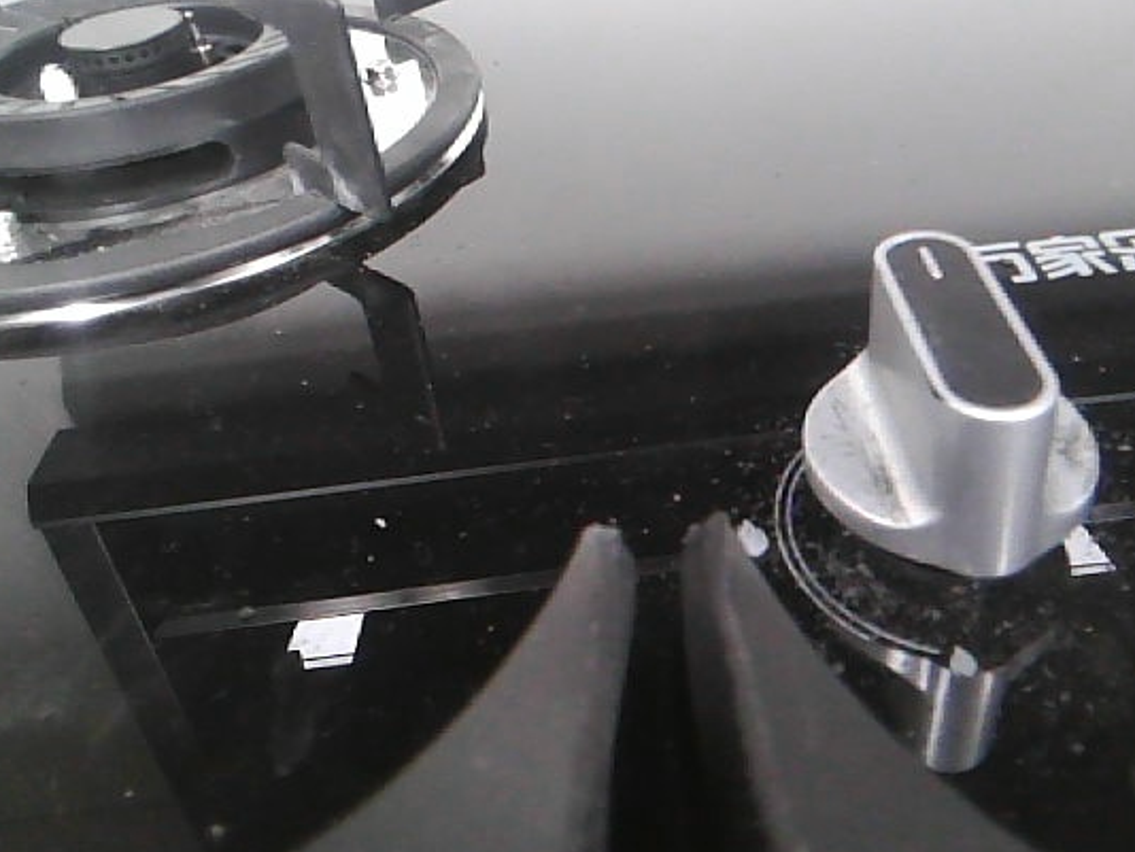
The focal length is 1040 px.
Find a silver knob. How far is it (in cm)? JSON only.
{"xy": [953, 413], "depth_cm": 13.2}
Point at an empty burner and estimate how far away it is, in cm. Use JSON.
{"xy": [166, 115], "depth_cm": 25.7}
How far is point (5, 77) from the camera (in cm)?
29.2
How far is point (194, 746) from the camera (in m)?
0.14
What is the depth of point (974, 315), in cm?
14.5
